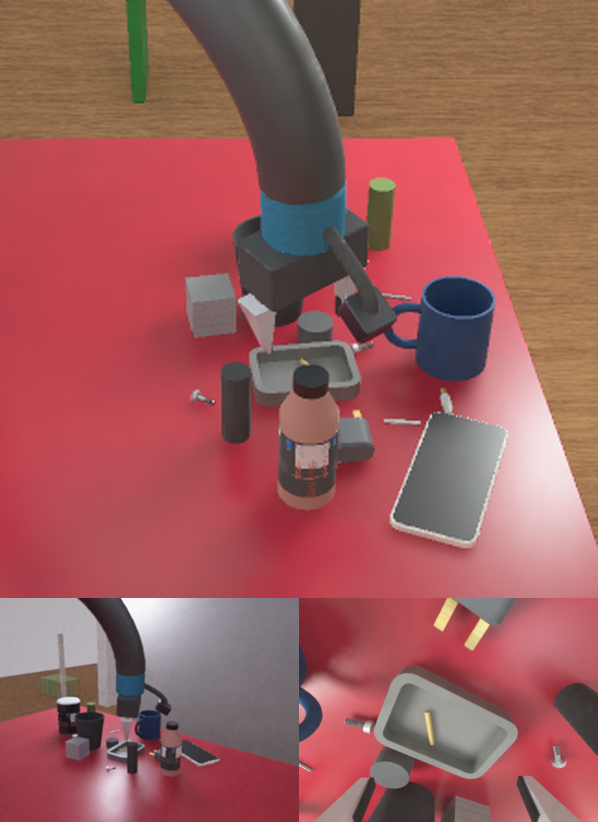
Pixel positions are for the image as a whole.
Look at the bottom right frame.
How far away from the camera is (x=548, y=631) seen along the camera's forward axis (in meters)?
0.121

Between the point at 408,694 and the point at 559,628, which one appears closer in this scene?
the point at 559,628

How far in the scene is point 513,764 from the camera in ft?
0.601

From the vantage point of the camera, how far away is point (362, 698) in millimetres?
156

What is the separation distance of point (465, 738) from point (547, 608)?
11.3 centimetres

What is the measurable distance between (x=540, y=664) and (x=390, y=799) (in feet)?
0.604

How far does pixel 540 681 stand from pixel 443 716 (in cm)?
8.0

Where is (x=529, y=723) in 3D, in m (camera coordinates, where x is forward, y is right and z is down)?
(0.158, 0.069, 0.012)

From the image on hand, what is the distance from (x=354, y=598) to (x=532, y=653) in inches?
4.87

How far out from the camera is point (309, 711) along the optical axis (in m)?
0.127

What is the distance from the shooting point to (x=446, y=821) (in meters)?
0.211

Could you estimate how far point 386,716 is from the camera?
14.2 cm

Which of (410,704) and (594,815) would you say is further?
(594,815)

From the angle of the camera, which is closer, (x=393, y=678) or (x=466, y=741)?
(x=393, y=678)

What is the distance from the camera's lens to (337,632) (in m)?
0.130

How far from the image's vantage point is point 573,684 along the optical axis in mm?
136

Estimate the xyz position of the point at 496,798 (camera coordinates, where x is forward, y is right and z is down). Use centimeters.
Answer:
(21.2, 5.5, 10.2)
